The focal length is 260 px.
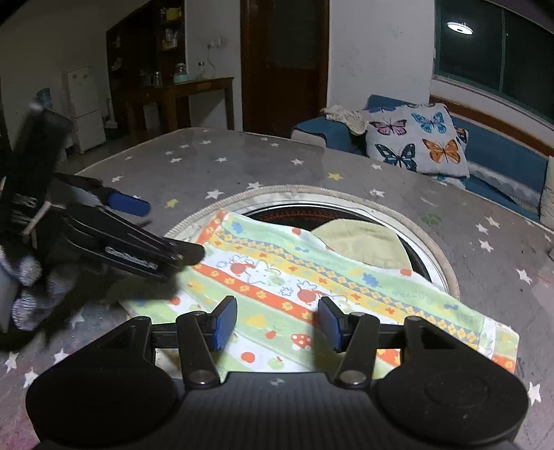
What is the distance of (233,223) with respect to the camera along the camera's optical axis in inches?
10.14

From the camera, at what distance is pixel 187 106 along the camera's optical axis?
2.54m

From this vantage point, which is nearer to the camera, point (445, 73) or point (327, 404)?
point (327, 404)

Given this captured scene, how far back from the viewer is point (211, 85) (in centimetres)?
193.5

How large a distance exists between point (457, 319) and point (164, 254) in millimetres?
223

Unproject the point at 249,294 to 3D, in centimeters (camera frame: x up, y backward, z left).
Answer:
(-4.1, -18.8, 2.0)

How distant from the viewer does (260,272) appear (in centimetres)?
20.5

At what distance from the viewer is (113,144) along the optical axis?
3.08m

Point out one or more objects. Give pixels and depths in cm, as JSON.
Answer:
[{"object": "pale cloth", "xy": [364, 242], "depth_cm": 24.8}]

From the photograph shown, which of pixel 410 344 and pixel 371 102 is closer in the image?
pixel 410 344

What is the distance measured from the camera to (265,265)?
211mm

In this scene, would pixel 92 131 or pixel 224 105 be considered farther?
pixel 92 131

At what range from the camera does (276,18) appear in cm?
168.6

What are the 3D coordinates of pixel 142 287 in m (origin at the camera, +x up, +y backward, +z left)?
(-0.042, -0.199, 0.116)

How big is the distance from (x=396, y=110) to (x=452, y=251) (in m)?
1.38

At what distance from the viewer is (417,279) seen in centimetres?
18.5

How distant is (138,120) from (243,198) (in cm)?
419.9

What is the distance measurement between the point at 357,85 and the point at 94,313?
197.7 centimetres
